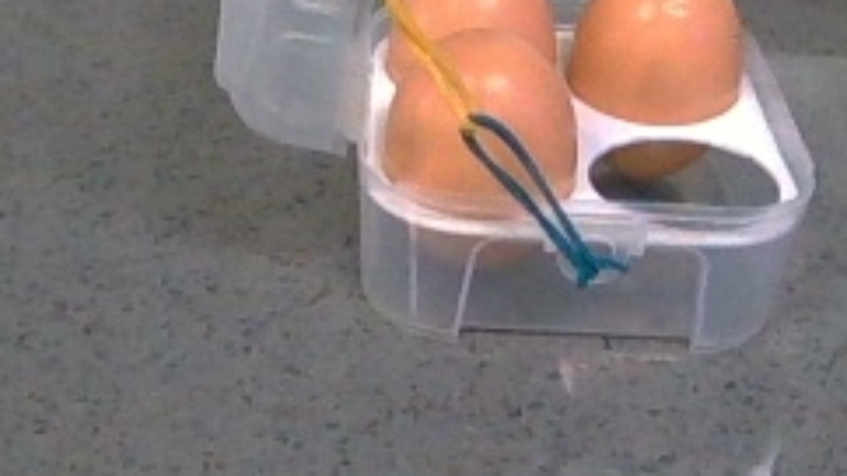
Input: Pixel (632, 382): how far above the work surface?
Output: 0.000 m
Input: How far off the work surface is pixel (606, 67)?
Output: 0.043 m
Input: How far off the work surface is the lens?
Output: 0.191 m
